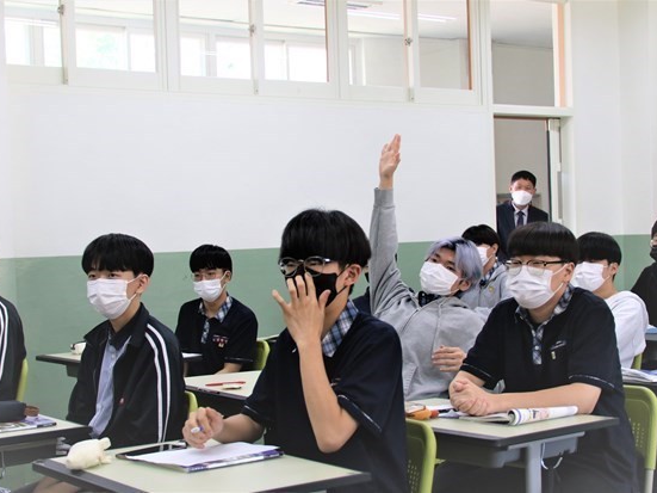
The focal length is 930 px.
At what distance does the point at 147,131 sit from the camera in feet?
19.6

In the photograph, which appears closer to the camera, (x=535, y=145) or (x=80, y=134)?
(x=80, y=134)

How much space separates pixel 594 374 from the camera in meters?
2.70

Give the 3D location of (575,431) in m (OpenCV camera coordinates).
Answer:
(0.66, 0.50, 2.51)

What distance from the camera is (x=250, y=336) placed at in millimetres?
4799

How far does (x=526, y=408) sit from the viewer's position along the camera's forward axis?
2.66m

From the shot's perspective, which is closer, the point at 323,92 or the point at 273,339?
the point at 273,339

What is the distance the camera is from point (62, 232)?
5628mm

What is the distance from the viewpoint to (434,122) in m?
7.12

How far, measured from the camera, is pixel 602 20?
800 centimetres

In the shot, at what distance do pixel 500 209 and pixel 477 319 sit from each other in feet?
13.4

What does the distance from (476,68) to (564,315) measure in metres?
4.77

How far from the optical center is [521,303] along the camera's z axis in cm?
290

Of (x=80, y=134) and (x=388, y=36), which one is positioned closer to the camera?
(x=80, y=134)

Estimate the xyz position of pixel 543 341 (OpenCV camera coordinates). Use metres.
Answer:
(0.66, 0.29, 2.85)

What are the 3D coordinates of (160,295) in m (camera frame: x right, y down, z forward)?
(-1.07, 0.31, 5.97)

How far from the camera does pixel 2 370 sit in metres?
3.88

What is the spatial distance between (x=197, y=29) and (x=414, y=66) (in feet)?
5.66

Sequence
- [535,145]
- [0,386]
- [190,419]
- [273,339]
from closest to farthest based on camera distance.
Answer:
1. [190,419]
2. [0,386]
3. [273,339]
4. [535,145]

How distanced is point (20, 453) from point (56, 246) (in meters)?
2.77

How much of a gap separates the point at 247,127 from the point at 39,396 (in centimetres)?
221

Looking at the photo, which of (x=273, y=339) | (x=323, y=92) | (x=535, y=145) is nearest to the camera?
(x=273, y=339)

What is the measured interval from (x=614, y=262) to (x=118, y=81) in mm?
3258
